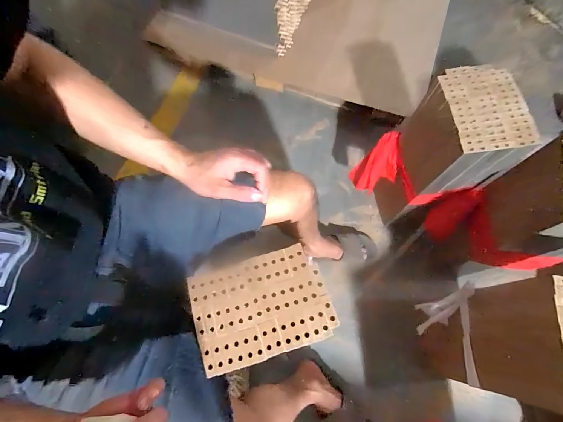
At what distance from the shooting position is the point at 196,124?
43.87 inches

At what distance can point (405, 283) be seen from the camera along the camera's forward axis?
2.980ft

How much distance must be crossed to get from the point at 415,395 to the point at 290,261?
0.651 meters

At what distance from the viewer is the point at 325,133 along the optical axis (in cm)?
110.8

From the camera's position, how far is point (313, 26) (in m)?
1.305

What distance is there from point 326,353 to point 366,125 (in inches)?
33.92

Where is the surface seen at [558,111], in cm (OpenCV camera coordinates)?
(106.7, -38.3, 108.3)

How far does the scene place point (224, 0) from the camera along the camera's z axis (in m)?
1.029

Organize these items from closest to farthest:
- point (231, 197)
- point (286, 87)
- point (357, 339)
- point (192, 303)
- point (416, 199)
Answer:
1. point (231, 197)
2. point (192, 303)
3. point (416, 199)
4. point (357, 339)
5. point (286, 87)

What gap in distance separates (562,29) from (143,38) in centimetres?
175.8

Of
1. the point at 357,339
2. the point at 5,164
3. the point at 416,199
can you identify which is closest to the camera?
the point at 5,164

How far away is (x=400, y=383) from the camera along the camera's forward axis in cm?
81.9

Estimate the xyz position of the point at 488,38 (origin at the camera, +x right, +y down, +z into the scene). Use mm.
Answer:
(922, -771, 1253)

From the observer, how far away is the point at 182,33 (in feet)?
3.654

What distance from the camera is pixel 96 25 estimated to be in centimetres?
114.5

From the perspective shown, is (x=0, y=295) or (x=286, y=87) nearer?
(x=0, y=295)

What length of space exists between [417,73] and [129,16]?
118.8 cm

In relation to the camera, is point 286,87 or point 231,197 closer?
point 231,197

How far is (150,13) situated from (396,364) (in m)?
1.532

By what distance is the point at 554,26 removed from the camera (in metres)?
1.203

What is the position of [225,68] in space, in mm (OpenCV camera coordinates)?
(-237, -600, 1179)

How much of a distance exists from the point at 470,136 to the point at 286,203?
1.247 ft

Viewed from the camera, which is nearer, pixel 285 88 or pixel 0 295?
pixel 0 295
